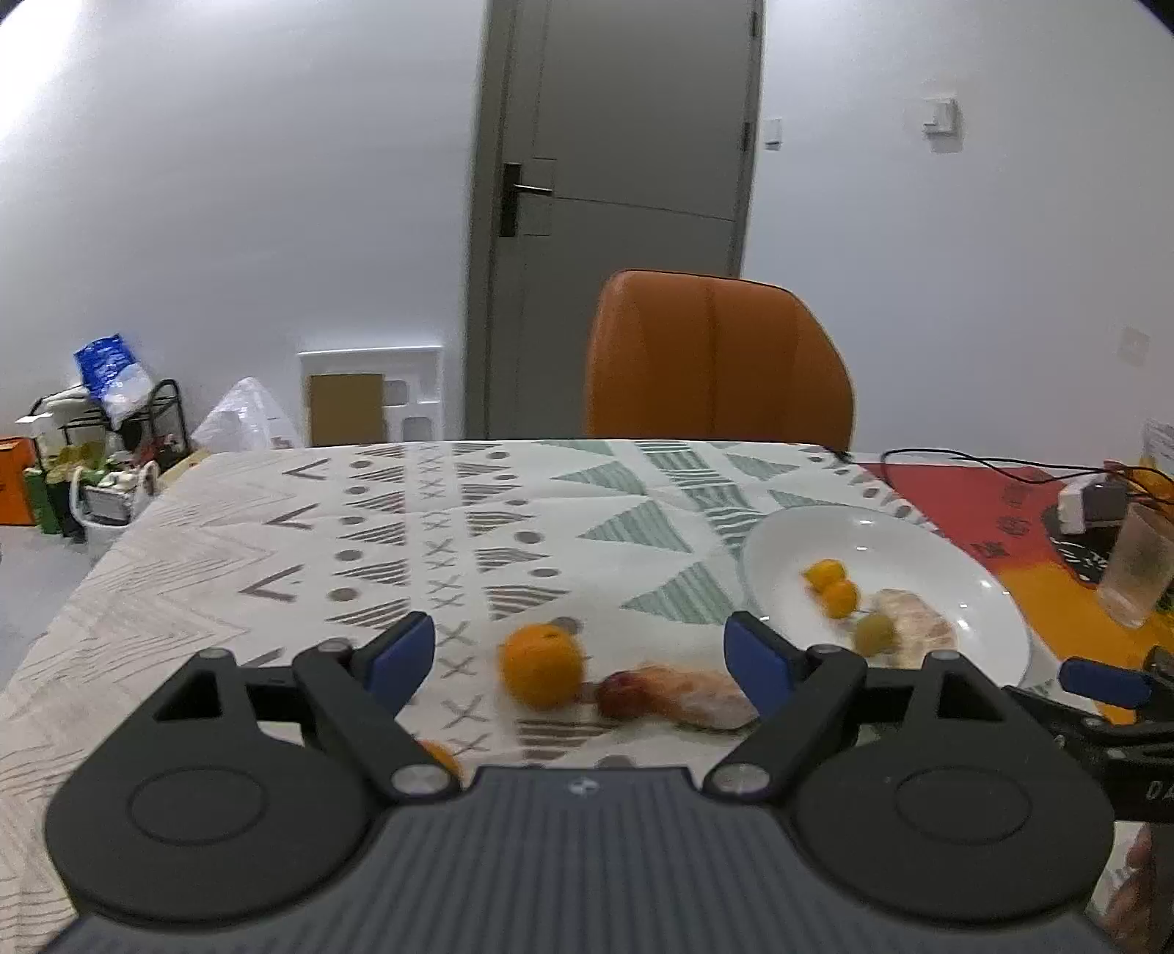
1. Does the orange at column 540, row 660 have a width smaller than 0.02 metres? Return a boolean.
false
2. Getting the white plate at column 882, row 551 to the orange at column 540, row 660 means moving it which way on screen, right or left?
left
3. With respect to the orange at column 540, row 660, where is the white plate at column 882, row 551 in depth from the camera: closer or farther?
farther
